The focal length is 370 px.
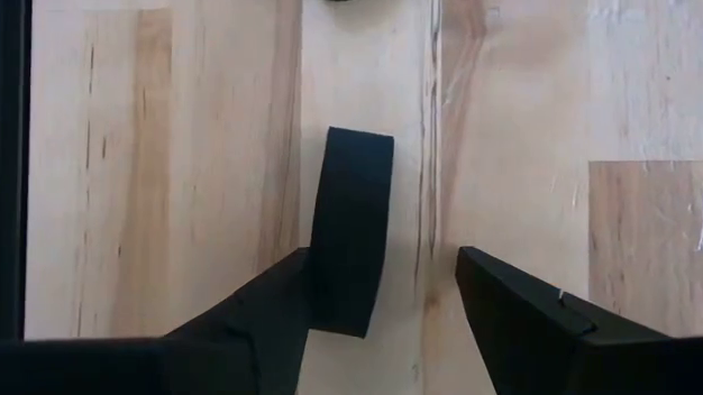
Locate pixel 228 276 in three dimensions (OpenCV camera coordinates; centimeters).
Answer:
(-3.9, 2.5, 11.7)

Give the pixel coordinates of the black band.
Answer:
(352,245)

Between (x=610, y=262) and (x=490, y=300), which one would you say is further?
(x=610, y=262)

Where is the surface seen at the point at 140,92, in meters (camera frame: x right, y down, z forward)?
(-0.070, -0.035, 0.121)

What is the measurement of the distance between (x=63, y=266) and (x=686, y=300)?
195 mm

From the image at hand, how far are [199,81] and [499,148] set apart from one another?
0.319ft

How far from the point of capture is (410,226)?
0.111 meters

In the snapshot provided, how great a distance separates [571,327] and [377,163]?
0.064 metres

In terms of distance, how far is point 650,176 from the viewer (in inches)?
4.09

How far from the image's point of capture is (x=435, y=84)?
0.111 meters

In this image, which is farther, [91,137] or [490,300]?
[91,137]

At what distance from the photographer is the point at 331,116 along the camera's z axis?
0.114 metres

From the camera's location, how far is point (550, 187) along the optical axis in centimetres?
10.7

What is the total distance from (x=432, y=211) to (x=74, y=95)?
125 mm

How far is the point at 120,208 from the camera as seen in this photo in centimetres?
12.1

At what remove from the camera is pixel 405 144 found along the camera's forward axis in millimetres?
112

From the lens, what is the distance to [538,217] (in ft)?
0.351
